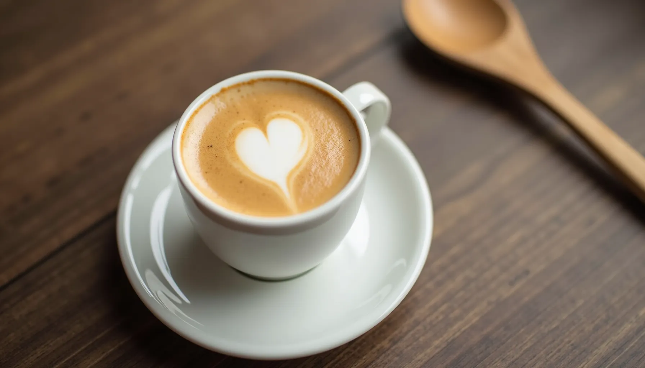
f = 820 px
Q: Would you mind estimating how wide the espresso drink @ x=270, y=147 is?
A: 7.1 cm
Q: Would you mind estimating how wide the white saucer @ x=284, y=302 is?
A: 12.5 cm
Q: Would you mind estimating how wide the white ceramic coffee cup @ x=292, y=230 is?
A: 7.8 cm
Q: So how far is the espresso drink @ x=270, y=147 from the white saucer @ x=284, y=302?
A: 6.4 cm
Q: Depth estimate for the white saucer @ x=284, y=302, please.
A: 33.6 cm
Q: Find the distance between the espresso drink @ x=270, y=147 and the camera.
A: 32.9 cm
